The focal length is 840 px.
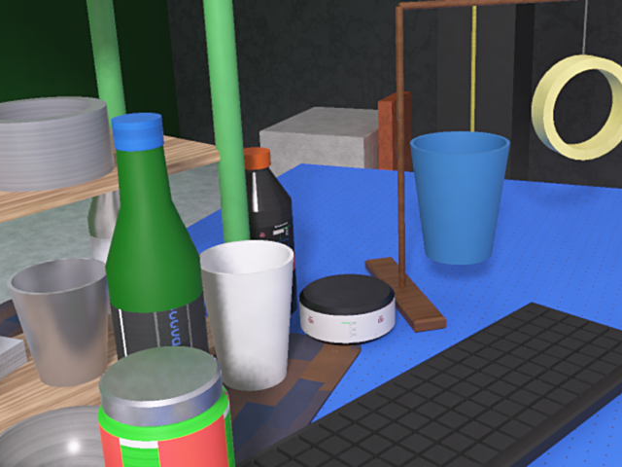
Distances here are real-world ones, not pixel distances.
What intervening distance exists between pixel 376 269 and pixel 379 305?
141 mm

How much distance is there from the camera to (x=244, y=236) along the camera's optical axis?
0.702 m

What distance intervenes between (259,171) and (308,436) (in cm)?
27.3

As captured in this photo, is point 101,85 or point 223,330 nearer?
point 223,330

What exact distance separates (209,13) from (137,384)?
318mm

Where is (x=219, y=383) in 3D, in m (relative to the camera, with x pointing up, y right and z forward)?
(-0.079, -0.048, 0.447)

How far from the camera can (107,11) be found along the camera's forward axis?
0.746 meters

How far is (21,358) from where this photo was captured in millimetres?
699

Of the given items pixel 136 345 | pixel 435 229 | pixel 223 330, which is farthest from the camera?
pixel 435 229

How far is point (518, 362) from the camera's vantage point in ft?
2.110

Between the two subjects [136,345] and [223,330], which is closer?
[136,345]

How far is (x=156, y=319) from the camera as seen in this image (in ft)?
1.734

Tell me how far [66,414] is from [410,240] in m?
0.500

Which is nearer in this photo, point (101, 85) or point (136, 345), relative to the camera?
point (136, 345)

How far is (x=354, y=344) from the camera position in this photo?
720 millimetres

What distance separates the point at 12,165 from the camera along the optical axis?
584mm

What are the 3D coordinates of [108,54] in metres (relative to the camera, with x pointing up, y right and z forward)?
(0.159, -0.180, 0.756)

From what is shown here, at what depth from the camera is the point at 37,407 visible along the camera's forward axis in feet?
2.086

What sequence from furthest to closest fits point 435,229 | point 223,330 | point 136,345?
point 435,229 > point 223,330 > point 136,345

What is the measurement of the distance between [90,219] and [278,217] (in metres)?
0.161

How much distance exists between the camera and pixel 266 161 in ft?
2.472

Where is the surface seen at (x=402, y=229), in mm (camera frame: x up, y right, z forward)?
(4, 87, 792)

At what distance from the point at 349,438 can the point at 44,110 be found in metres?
0.341
